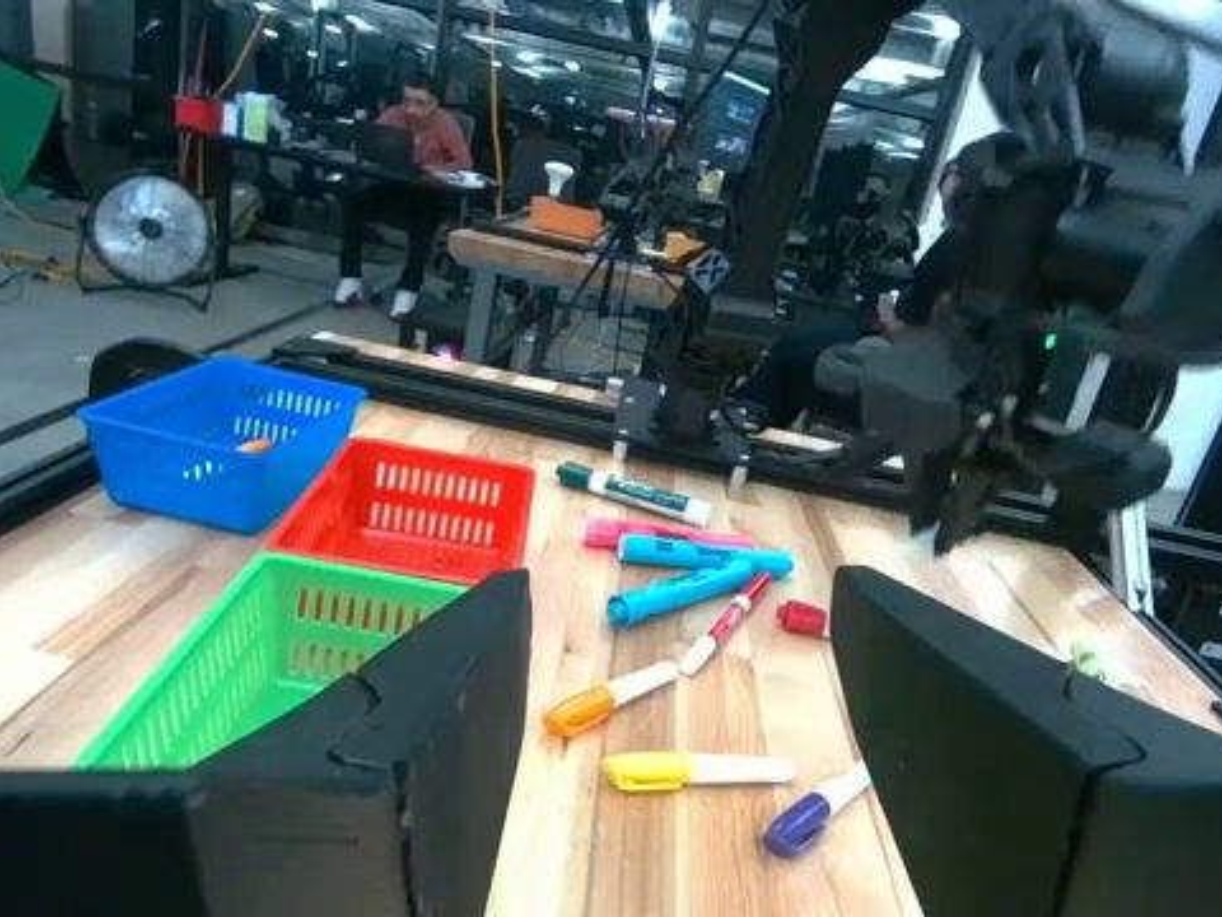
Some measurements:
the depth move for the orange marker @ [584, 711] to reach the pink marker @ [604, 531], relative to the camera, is farther
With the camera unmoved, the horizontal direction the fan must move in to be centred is right.
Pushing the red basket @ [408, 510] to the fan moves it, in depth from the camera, farther
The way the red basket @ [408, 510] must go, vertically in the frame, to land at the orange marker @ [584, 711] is down.
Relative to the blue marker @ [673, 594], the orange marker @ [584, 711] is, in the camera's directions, 0.049 meters left, 0.037 meters down and 0.109 meters back.
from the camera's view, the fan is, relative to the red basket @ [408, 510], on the left.
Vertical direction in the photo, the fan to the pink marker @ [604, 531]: down.
